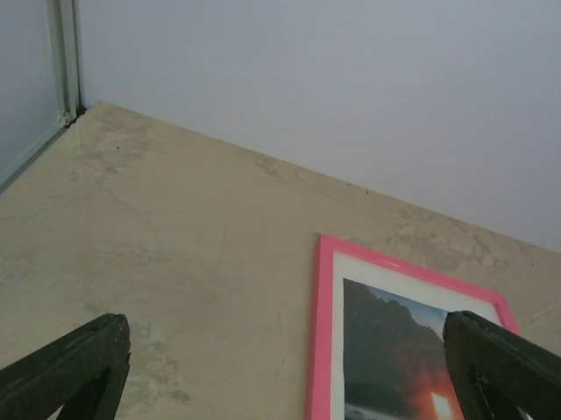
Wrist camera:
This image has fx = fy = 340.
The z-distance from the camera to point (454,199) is 68.3cm.
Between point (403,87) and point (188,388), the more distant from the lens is point (403,87).
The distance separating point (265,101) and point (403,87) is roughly 22.1cm.
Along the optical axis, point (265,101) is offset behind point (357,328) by 13.4cm.
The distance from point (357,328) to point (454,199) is 39.4cm.
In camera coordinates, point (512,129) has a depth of 56.8cm.
